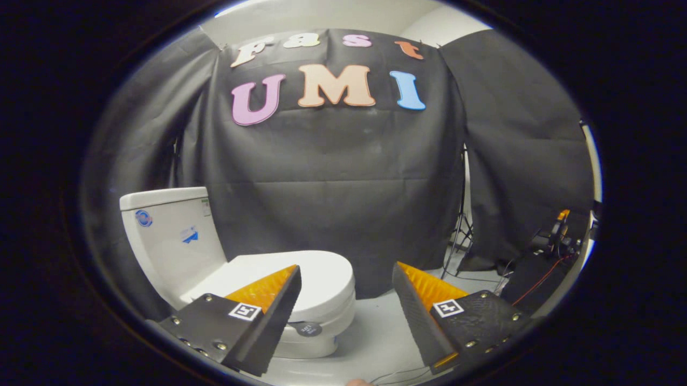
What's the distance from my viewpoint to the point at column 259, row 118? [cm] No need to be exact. 71 centimeters.
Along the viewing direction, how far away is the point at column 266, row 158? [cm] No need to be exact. 72 centimeters.
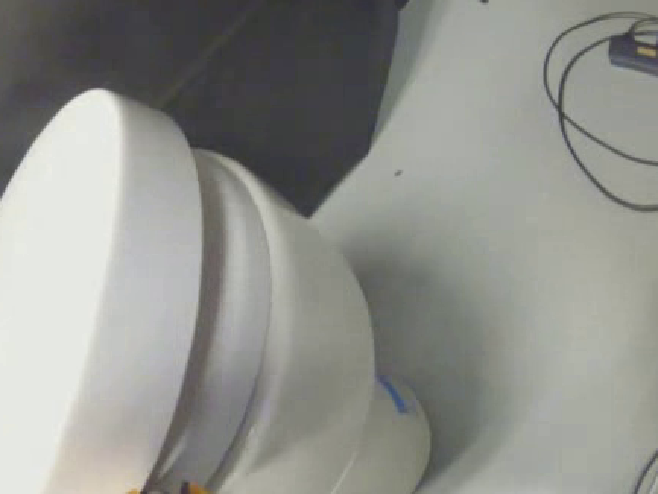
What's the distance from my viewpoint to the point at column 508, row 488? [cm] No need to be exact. 36 centimeters.
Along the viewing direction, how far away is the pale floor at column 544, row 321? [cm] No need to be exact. 43 centimeters.
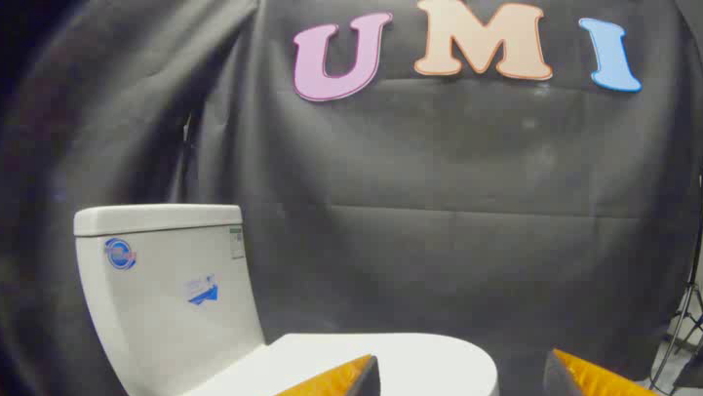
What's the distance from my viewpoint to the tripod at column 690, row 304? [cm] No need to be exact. 49 centimeters.
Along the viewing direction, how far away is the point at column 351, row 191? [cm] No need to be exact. 80 centimeters.
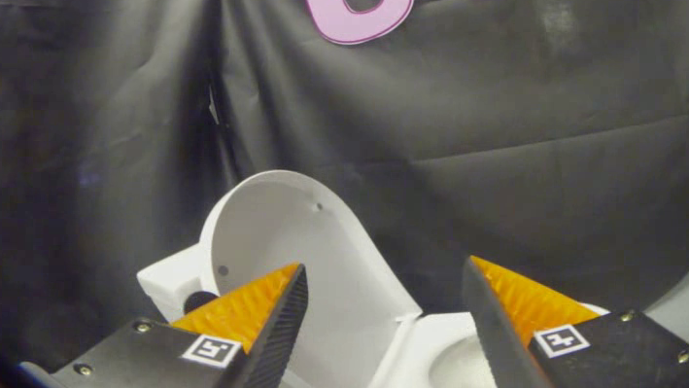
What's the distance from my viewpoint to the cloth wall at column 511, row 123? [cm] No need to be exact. 56 centimeters.
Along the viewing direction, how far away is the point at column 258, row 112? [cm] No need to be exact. 76 centimeters.
